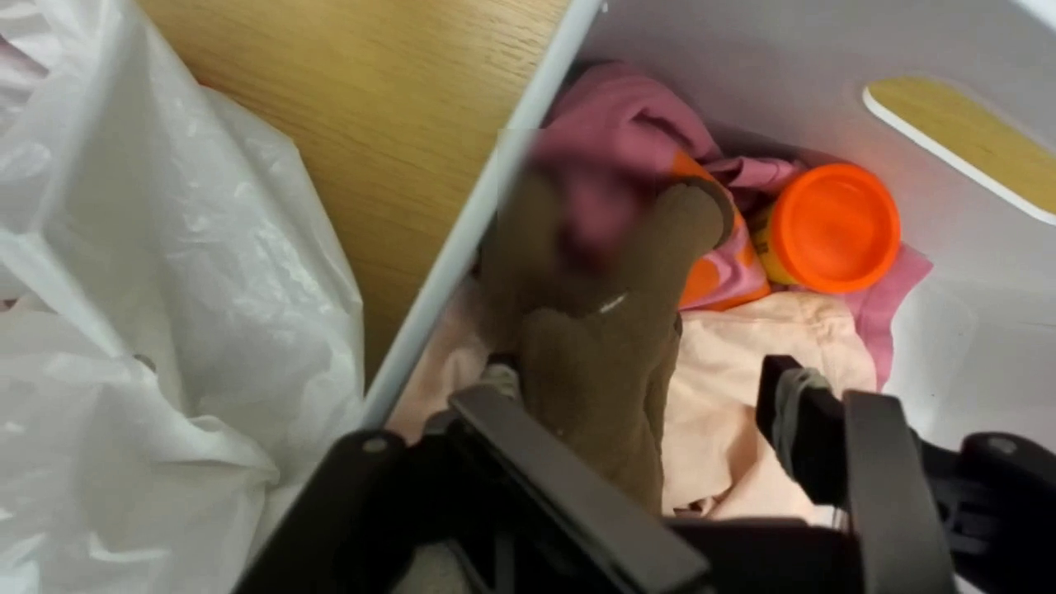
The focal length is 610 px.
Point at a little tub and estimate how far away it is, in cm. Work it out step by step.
Pixel: (837, 228)
Opposite edges: (826, 164), (826, 293)
Apparent span = 293 - 164 = 129 px
Physical span ≈ 5.0 cm
Depth = focal length · physical span / apparent span = 610 · 5.0 / 129 = 23.6 cm
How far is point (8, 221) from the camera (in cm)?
17.7
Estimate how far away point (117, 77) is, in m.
0.211
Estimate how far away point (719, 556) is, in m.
0.087
